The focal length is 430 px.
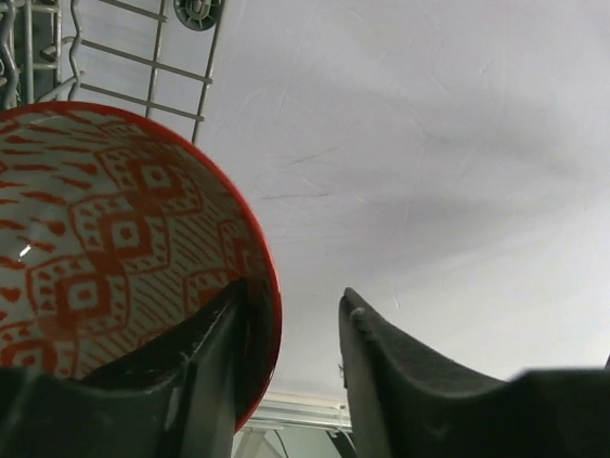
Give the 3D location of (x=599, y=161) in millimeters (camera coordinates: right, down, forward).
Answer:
(284, -65, 411)

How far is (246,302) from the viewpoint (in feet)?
0.456

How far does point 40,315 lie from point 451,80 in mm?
348

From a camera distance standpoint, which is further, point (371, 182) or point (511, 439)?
point (371, 182)

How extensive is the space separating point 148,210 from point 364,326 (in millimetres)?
87

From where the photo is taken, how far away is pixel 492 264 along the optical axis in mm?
497

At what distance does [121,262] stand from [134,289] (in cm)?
1.1

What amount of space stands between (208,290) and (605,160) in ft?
1.391

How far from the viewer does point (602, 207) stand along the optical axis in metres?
0.447

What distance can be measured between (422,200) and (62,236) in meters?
0.357

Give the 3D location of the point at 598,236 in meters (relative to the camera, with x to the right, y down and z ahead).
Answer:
(0.327, 0.008, 0.474)

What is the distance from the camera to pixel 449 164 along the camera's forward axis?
1.348ft

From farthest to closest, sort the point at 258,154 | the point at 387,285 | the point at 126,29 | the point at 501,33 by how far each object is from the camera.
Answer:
the point at 387,285 > the point at 258,154 > the point at 501,33 > the point at 126,29

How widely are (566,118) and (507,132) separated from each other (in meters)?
0.051

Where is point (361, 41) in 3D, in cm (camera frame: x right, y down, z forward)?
(4.5, -14.9, 33.8)

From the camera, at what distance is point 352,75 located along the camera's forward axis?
1.169 ft

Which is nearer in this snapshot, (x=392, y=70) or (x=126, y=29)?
(x=126, y=29)

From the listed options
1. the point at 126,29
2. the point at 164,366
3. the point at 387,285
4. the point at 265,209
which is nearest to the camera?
the point at 164,366

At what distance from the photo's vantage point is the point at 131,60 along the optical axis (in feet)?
1.002

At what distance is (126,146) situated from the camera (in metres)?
0.130

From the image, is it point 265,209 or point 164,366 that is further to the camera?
point 265,209

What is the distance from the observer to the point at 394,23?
33.0 cm

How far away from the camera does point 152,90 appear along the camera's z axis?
31.8 centimetres
